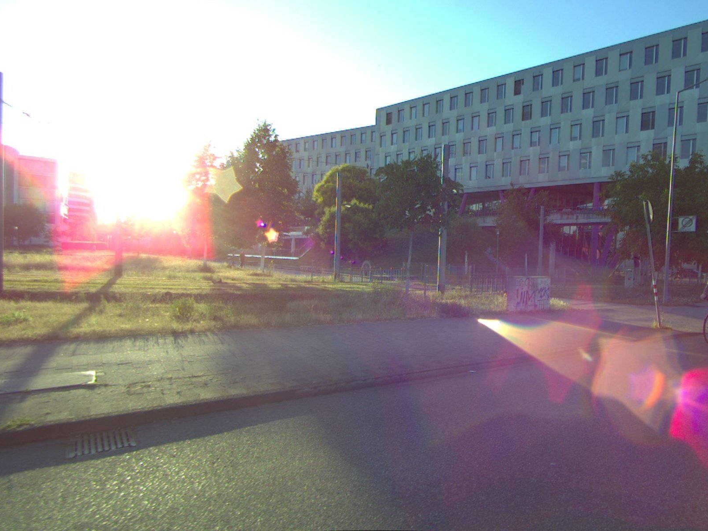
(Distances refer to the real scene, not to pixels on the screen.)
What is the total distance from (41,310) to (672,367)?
41.0 ft

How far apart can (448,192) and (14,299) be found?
12.8 m

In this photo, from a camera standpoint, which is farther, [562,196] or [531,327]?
[562,196]

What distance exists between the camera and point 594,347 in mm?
8009

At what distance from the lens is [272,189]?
2939cm

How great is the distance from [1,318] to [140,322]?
8.88 ft

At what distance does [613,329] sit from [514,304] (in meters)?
3.14

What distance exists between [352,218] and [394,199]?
2846 centimetres

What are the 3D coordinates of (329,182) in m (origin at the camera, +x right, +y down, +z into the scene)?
(-3.47, -11.58, 63.70)

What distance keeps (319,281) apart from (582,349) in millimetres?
15424

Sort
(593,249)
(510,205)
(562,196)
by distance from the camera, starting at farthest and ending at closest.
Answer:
(562,196)
(593,249)
(510,205)

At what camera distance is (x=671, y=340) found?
9100 millimetres

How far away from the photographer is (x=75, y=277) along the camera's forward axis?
18.2 metres

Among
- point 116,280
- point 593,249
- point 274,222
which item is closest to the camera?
point 116,280

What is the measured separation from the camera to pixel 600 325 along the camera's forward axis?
10.2 m

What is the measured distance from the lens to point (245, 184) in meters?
29.6

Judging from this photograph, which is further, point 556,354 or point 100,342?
point 556,354

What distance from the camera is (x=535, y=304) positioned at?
13172 millimetres

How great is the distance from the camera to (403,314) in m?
10.3

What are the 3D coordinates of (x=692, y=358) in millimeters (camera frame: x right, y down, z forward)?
(5834, 1540, 7200)

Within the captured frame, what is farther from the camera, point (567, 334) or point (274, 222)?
point (274, 222)

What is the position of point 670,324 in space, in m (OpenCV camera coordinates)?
(8.15, 1.46, 10.79)

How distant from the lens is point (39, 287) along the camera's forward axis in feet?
46.9
